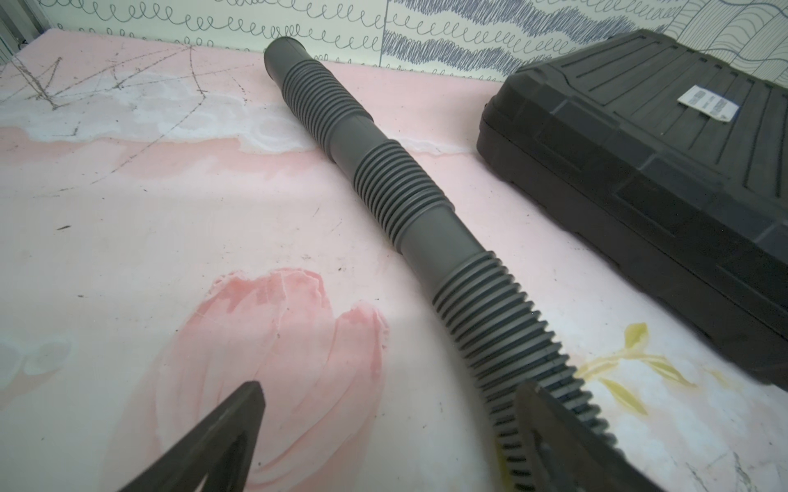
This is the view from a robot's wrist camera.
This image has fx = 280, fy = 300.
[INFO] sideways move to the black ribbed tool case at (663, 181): 17.3cm right
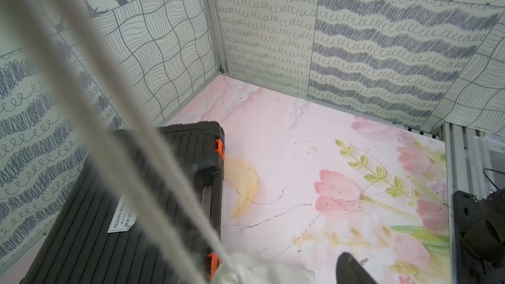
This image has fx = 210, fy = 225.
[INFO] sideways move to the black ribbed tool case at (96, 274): 24.8cm left
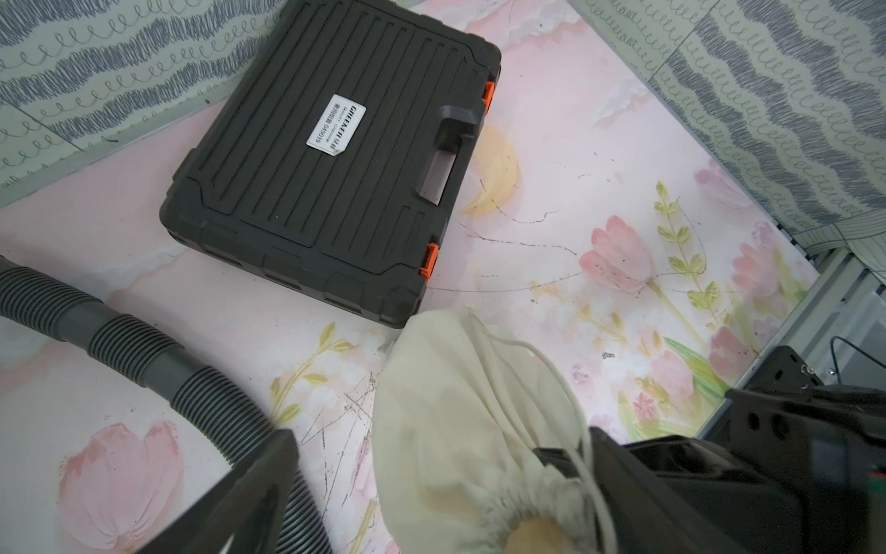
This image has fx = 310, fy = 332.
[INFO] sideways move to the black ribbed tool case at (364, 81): 8.5cm left
